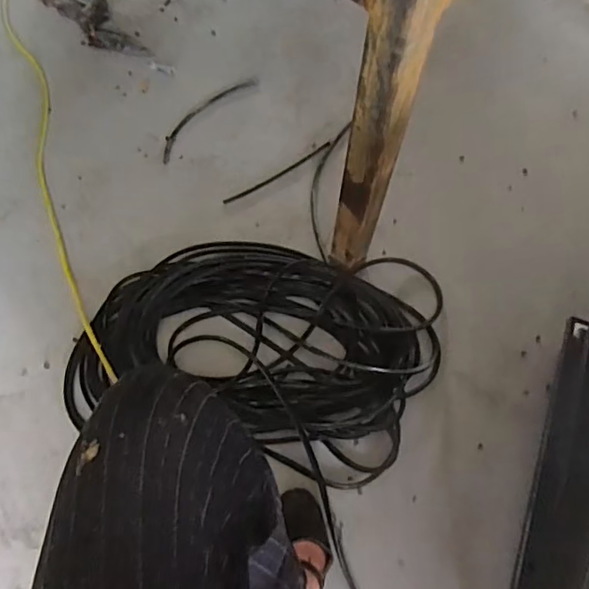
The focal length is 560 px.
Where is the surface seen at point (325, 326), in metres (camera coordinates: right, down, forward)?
(0.050, 0.051, 0.915)

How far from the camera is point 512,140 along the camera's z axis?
3.524 ft

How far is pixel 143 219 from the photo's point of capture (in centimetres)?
100.1

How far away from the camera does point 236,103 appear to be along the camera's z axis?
111.0 cm

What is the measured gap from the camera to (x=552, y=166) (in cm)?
106.2

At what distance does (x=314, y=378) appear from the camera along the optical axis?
2.948 feet

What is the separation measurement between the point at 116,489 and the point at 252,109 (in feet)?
2.944

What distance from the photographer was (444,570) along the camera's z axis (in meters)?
0.813

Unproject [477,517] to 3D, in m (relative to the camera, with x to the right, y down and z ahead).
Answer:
(0.266, 0.323, 0.843)

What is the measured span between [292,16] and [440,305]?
2.413ft

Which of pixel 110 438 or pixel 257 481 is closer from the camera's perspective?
pixel 110 438

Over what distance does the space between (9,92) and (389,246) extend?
831 mm

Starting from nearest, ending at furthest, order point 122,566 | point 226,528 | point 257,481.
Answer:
point 122,566
point 226,528
point 257,481

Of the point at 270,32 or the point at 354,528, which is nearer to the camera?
the point at 354,528

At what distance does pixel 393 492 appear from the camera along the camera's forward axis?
84.7cm

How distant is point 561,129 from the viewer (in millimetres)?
1088

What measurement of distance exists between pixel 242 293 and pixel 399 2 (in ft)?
1.880

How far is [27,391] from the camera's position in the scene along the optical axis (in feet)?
2.964

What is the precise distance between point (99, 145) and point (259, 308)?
18.50 inches

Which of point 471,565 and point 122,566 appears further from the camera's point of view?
point 471,565

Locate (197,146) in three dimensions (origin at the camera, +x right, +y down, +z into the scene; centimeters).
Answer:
(-19.1, -28.9, 106.9)

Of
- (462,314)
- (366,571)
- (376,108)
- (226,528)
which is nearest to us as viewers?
(226,528)

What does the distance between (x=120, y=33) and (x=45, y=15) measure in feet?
0.583
